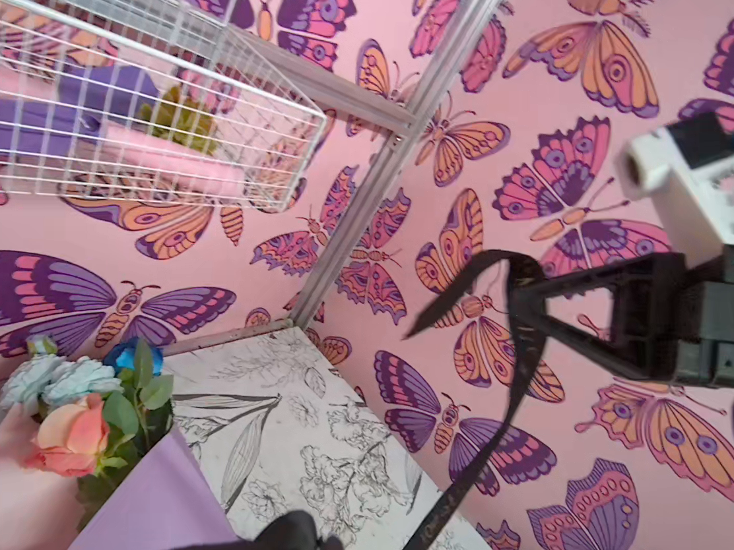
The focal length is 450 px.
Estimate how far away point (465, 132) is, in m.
0.702
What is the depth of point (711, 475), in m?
0.560
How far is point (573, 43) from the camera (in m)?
0.600
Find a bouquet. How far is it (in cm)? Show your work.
Location: (100, 407)
Endpoints: (30, 358), (141, 458)
Apparent size = sqrt((141 - 30)^2 + (458 - 358)^2) = 149 px
True size ≈ 15.3 cm
Depth = focal length * true size / apparent size = 450 * 15.3 / 149 = 46.2 cm
